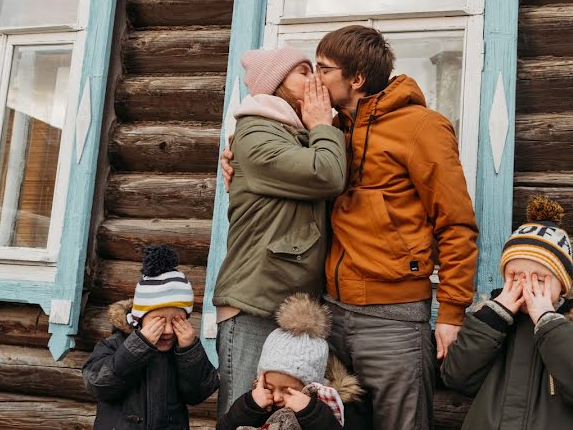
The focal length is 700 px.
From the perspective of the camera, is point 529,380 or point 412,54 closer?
point 529,380

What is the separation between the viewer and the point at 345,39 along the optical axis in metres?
2.74

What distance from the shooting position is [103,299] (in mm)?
3905

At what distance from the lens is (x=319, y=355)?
235cm

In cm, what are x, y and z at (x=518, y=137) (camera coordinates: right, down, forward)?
(110, -37, 328)

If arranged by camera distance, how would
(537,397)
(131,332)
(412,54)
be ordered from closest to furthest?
(537,397), (131,332), (412,54)

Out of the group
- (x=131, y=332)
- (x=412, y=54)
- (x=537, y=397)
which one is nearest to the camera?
(x=537, y=397)

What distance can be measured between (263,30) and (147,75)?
76 centimetres

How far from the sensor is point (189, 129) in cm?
386

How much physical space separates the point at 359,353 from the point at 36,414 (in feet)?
7.31

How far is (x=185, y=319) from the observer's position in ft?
8.75

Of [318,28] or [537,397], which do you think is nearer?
[537,397]

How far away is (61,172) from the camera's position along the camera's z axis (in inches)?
155

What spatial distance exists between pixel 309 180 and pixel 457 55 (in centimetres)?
139

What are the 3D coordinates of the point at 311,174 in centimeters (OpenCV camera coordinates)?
(9, -14, 247)

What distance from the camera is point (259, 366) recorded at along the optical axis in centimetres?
236

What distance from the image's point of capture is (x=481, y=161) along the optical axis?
3.20 m

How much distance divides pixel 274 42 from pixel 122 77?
95 cm

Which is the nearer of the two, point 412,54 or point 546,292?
point 546,292

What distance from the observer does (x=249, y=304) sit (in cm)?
256

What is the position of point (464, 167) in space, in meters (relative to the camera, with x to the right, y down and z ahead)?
(0.84, -0.22, 3.25)

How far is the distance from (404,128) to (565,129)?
1.05 m

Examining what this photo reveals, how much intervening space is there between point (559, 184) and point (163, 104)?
2.15m
